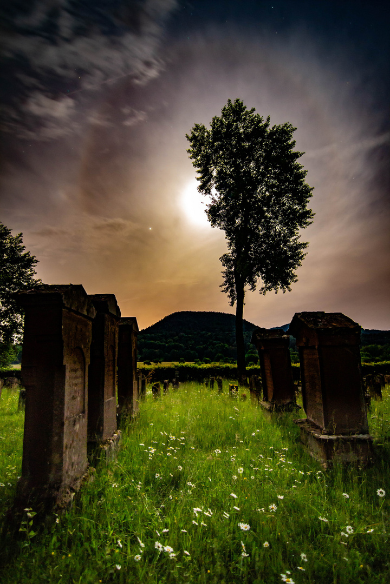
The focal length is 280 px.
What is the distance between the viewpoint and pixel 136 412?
20.9ft

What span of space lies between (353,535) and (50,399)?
3.16m

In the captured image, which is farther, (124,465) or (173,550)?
(124,465)

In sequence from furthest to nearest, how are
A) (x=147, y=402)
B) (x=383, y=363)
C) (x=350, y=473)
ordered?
(x=383, y=363) > (x=147, y=402) > (x=350, y=473)

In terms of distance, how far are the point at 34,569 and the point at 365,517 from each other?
2958 mm

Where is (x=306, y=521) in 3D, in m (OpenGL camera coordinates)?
(1.07, -2.21, -2.69)

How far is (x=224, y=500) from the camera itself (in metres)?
2.95

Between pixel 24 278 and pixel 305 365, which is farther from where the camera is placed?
pixel 24 278

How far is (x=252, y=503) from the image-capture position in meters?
2.92

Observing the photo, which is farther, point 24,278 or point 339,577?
point 24,278

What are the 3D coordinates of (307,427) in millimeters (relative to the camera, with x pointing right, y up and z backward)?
(1821, -2198, -4535)

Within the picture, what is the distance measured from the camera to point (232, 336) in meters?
24.8

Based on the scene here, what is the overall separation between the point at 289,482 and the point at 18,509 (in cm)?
295

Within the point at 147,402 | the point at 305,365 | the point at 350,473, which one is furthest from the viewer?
the point at 147,402

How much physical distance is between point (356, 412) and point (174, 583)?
334 cm

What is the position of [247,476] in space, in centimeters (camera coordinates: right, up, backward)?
(66, -229, -348)

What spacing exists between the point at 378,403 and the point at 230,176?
12552mm

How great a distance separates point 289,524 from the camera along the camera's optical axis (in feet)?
8.69

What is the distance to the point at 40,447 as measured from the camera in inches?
114

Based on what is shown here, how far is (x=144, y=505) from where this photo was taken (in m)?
2.89

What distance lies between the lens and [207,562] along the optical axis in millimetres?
2227

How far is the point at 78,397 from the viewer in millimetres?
3492

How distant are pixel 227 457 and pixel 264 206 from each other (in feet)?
44.1
